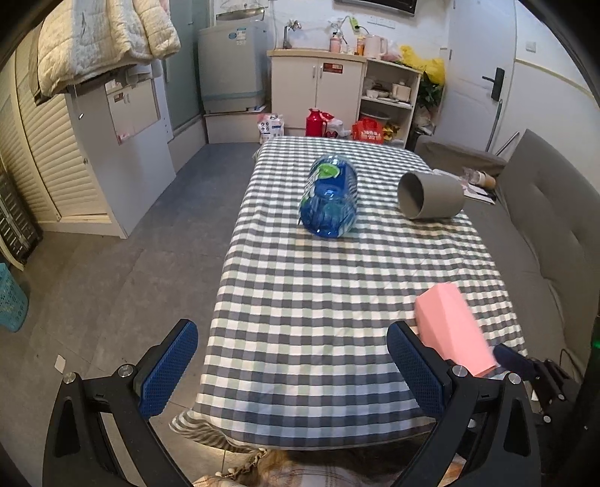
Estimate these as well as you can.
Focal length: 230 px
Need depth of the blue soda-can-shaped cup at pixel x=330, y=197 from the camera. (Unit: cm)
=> 24.1 centimeters
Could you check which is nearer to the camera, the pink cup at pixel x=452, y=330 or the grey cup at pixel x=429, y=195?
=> the pink cup
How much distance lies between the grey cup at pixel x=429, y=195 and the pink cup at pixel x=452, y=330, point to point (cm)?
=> 19.8 centimeters
